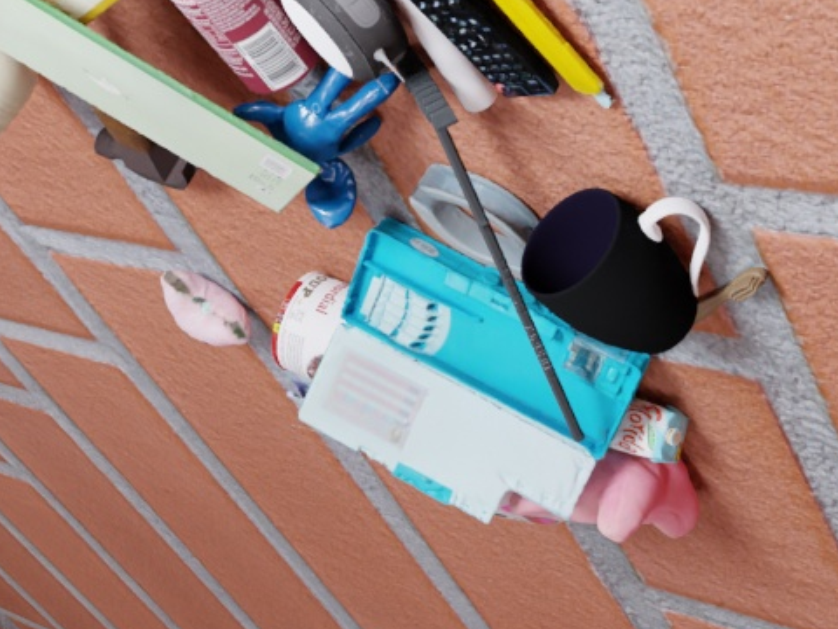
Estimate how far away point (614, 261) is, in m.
0.985
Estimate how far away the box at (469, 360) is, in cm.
121.3
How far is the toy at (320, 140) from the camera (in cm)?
111.5
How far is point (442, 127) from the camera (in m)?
1.063
